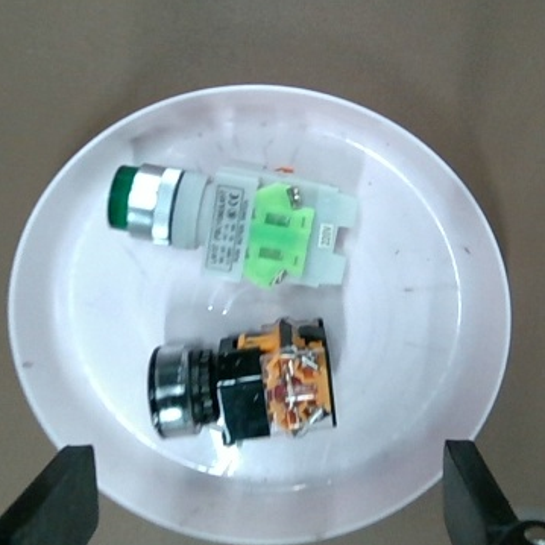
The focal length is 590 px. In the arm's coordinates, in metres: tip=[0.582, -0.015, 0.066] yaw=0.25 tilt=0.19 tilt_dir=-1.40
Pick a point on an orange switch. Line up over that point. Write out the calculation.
Orange switch: pixel (246, 387)
Spot straight below the gripper: (283, 368)
Error right in the picture ≈ -0.013 m
Error up in the picture ≈ -0.007 m
Picture right, in the arm's axes = (cos(yaw), sin(yaw)) = (cos(0.25), sin(0.25)) = (0.969, 0.247)
Picture up, in the arm's axes = (-sin(yaw), cos(yaw)) = (-0.247, 0.969)
Move = error right · picture right + error up · picture up = -0.013 · (0.969, 0.247) + (-0.007) · (-0.247, 0.969) = (-0.011, -0.010) m
New position = tip + move = (0.582, -0.015) + (-0.011, -0.010) = (0.571, -0.025) m
Distance to move = √((-0.011)² + (-0.010)²) = 0.015 m
Lined up before the move (within 0.02 m)? 0.015 < 0.02, so yes
